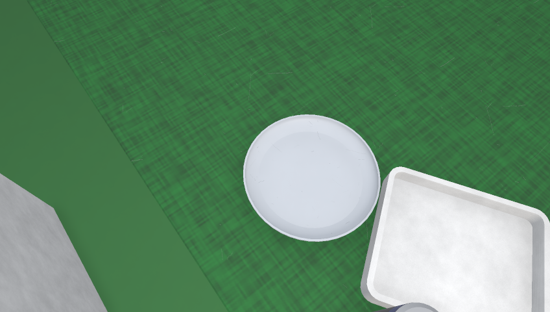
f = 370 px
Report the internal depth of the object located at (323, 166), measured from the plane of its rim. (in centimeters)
Roughly 1.4 centimeters

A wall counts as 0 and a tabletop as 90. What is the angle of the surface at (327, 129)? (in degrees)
Roughly 67°

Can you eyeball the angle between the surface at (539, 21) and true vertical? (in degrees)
Roughly 90°

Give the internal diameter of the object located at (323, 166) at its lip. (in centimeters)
Roughly 17.6 centimeters

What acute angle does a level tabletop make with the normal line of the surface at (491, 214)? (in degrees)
Roughly 90°

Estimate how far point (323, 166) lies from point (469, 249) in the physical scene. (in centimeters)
Roughly 21.0 centimeters

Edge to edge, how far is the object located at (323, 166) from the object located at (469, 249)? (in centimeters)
Roughly 0.5 centimeters

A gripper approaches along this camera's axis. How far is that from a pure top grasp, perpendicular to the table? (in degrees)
Roughly 27°

